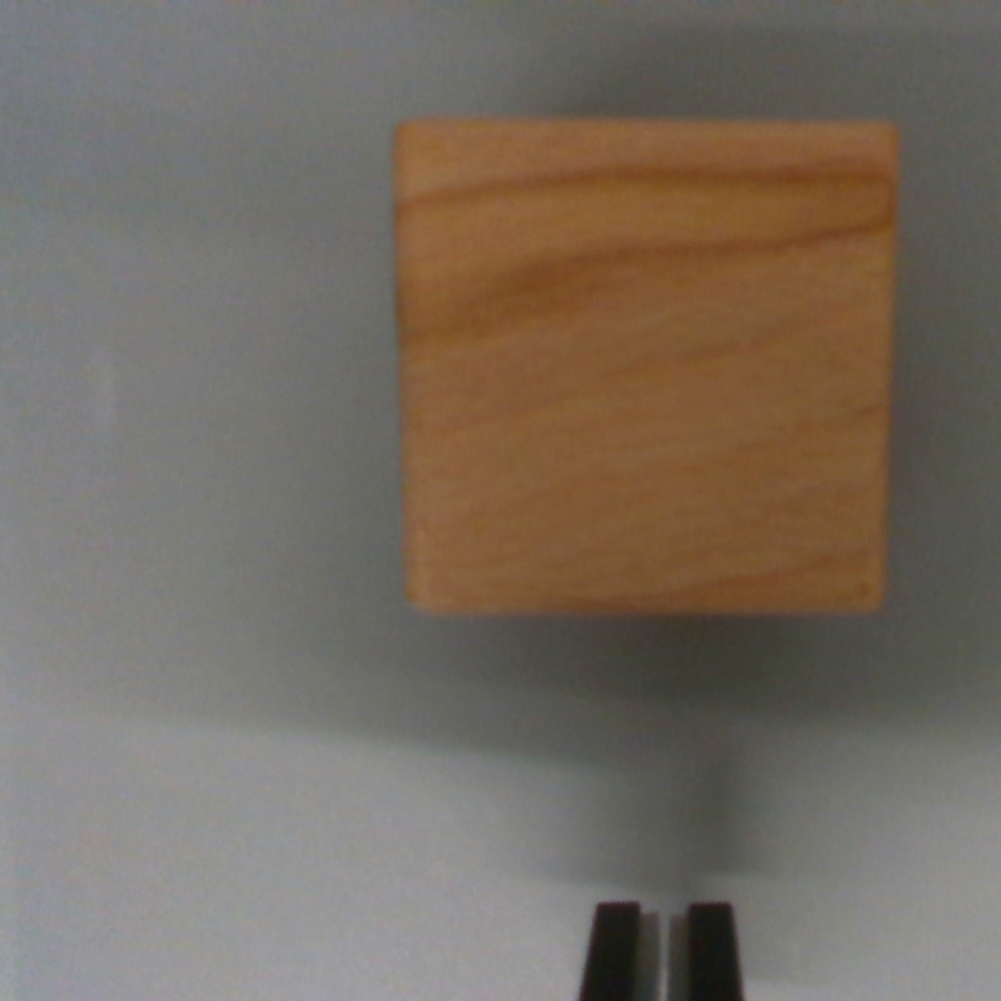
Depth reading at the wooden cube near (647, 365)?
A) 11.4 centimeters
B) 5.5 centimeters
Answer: A
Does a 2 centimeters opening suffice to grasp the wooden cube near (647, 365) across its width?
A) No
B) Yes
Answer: A
